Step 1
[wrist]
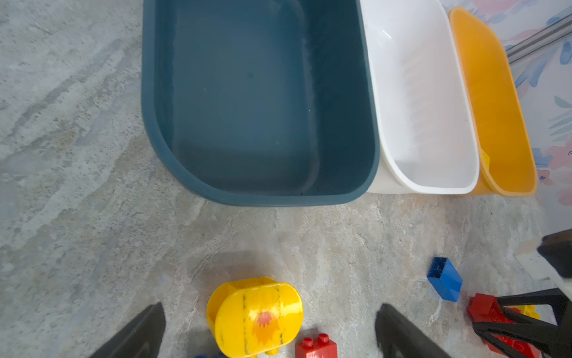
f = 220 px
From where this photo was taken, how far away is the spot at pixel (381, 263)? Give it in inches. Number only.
9.8

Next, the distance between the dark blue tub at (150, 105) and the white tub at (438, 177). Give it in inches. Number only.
12.0

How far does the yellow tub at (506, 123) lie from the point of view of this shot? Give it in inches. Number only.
14.7

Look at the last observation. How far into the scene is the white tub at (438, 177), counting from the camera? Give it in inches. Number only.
11.1

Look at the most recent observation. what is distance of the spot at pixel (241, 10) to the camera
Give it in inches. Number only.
8.6

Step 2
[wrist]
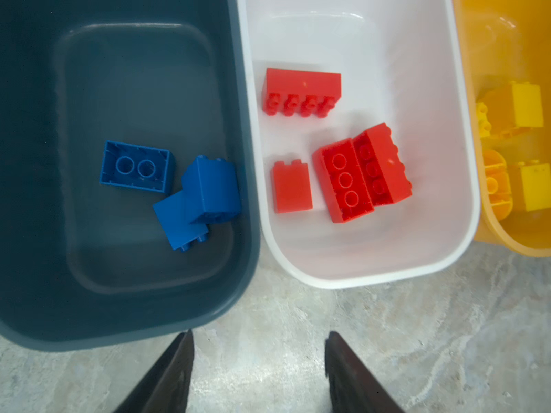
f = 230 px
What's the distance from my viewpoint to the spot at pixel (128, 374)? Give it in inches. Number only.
7.2

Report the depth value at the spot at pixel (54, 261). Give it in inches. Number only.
6.5

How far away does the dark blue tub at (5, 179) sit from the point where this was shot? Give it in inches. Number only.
5.3

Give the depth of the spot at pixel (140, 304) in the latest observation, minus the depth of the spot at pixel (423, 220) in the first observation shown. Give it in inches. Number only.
-5.5

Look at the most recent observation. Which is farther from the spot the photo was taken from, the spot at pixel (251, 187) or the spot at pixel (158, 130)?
spot at pixel (158, 130)

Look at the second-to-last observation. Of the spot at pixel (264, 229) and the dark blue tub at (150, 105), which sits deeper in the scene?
spot at pixel (264, 229)

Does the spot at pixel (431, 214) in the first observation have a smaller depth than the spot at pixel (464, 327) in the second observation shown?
no

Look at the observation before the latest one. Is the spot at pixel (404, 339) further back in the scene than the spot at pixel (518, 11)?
no

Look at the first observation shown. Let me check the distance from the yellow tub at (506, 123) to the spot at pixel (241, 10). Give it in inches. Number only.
16.5

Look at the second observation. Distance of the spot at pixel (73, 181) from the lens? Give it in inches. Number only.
7.1

